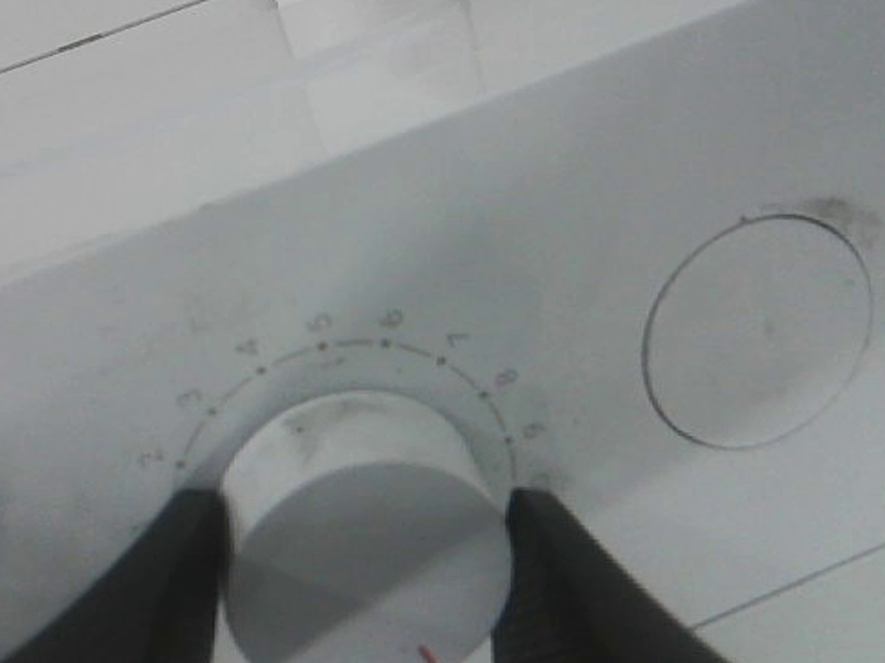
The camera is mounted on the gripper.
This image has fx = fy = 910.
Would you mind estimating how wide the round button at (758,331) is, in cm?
Approximately 3.4 cm
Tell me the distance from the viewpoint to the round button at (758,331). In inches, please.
Approximately 4.9 in
